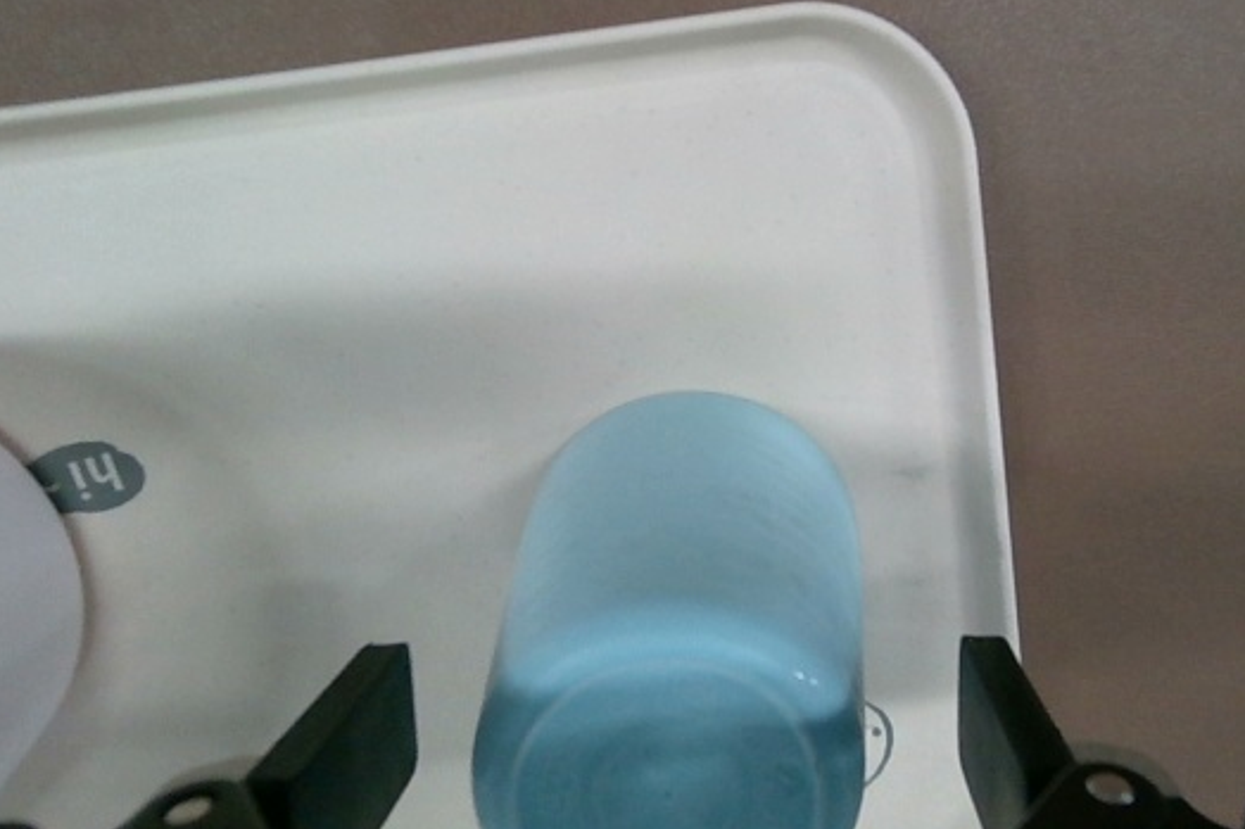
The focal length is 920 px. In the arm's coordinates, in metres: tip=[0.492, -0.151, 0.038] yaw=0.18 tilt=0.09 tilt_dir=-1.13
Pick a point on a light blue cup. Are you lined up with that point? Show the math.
Light blue cup: pixel (668, 644)
Going straight down, the gripper lands at: (690, 657)
Offset right in the picture ≈ 0.000 m
Offset up in the picture ≈ 0.026 m
Picture right, in the arm's axes = (cos(yaw), sin(yaw)) = (cos(0.18), sin(0.18)) = (0.984, 0.179)
Picture up, in the arm's axes = (-sin(yaw), cos(yaw)) = (-0.179, 0.984)
Move = offset right * picture right + offset up * picture up = 0.000 * (0.984, 0.179) + 0.026 * (-0.179, 0.984) = (-0.005, 0.026) m
New position = tip + move = (0.492, -0.151) + (-0.005, 0.026) = (0.487, -0.125) m
Length of the move = sqrt((-0.005)^2 + 0.026^2) = 0.026 m
Lined up (within 0.02 m)? 0.026 >= 0.02, so no
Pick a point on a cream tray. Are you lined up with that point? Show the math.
Cream tray: pixel (457, 205)
Going straight down, the gripper lands at: (690, 657)
Offset right in the picture ≈ -0.049 m
Offset up in the picture ≈ 0.079 m
Picture right, in the arm's axes = (cos(yaw), sin(yaw)) = (cos(0.18), sin(0.18)) = (0.984, 0.179)
Picture up, in the arm's axes = (-sin(yaw), cos(yaw)) = (-0.179, 0.984)
Move = offset right * picture right + offset up * picture up = -0.049 * (0.984, 0.179) + 0.079 * (-0.179, 0.984) = (-0.062, 0.069) m
New position = tip + move = (0.492, -0.151) + (-0.062, 0.069) = (0.430, -0.082) m
Length of the move = sqrt((-0.062)^2 + 0.069^2) = 0.093 m
Lined up (within 0.02 m)? 0.093 >= 0.02, so no
